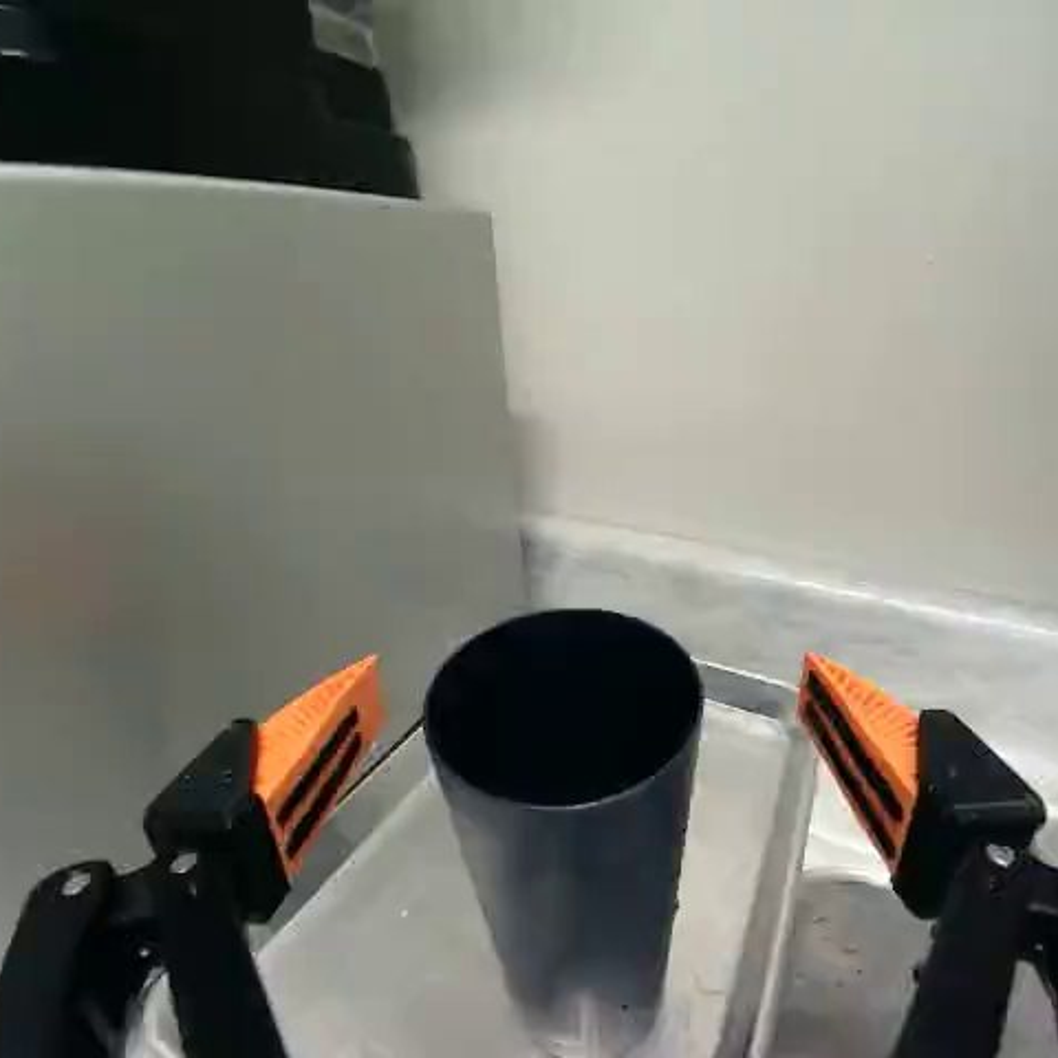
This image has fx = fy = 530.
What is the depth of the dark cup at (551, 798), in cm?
20.5
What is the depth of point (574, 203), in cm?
35.4
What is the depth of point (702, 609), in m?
0.409
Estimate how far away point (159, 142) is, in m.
0.186
